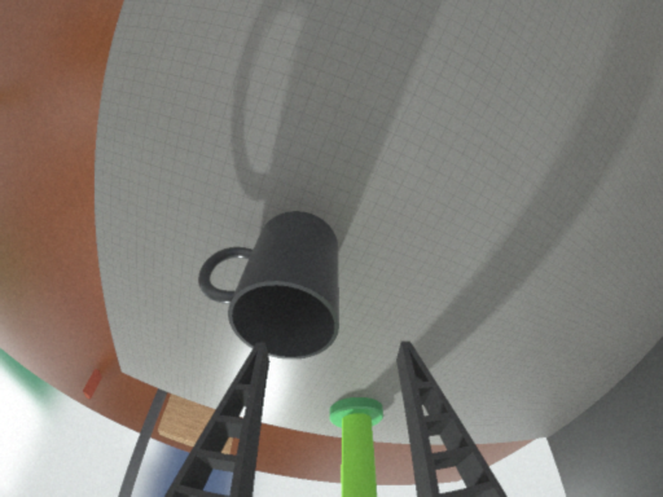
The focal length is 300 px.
What is the depth value of pixel 560,155, in cm? Leave out the unit.
Answer: 22.0
Depth to the mug @ 279,308, please. I need it in cm. Leave out the unit.
Answer: 25.5
What's the distance to pixel 360,206 from the camera position, in cm? Leave out the unit.
Answer: 25.7
How much distance separates the camera from pixel 255,339, in cm? Leave out the unit.
Answer: 21.3
